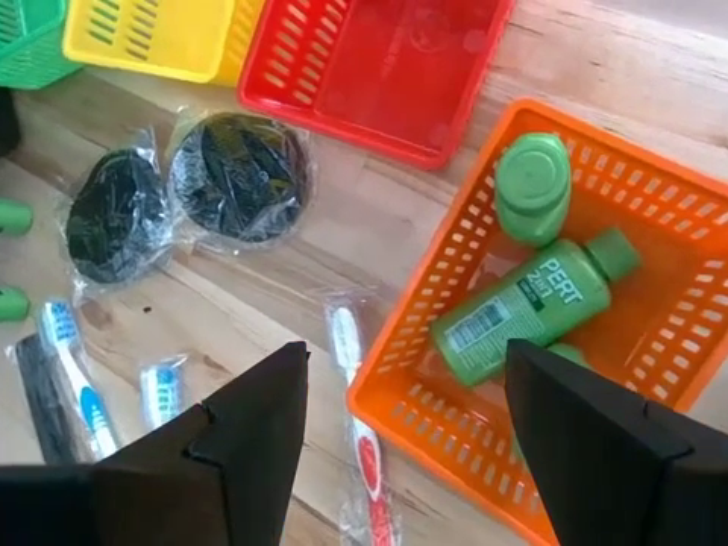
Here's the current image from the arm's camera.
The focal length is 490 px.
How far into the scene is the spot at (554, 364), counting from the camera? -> Roughly 89 millimeters.
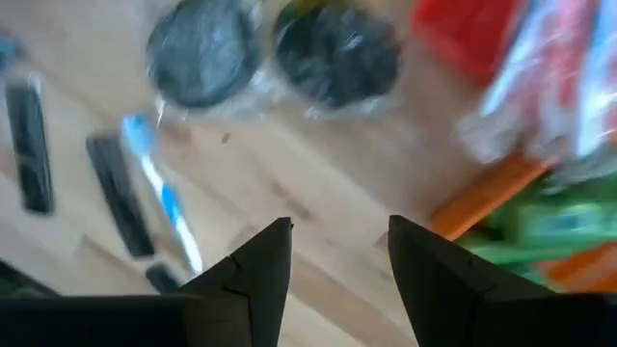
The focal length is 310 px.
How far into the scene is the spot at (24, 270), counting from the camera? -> Roughly 337 millimeters.
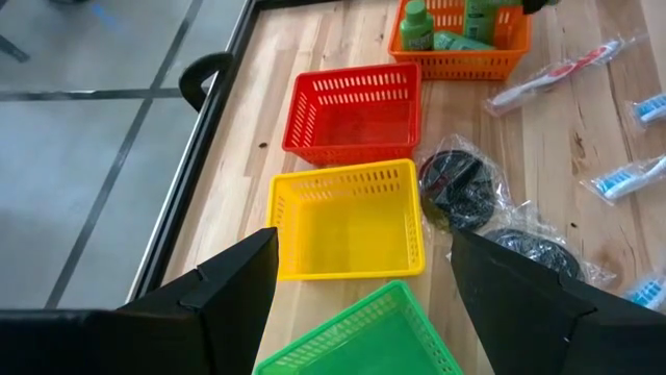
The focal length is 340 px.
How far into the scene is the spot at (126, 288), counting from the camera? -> Roughly 1428 millimeters.
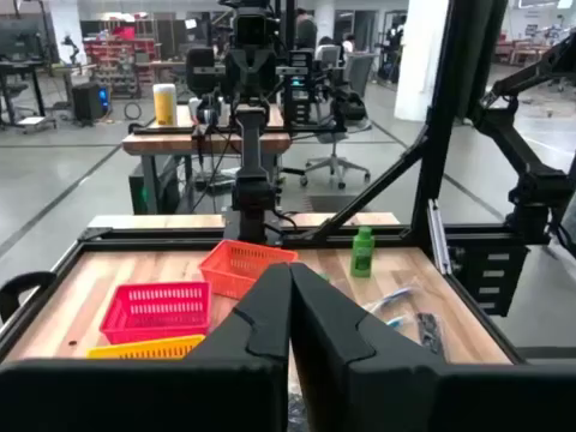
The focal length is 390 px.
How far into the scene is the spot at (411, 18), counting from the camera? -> Roughly 4760 millimeters.
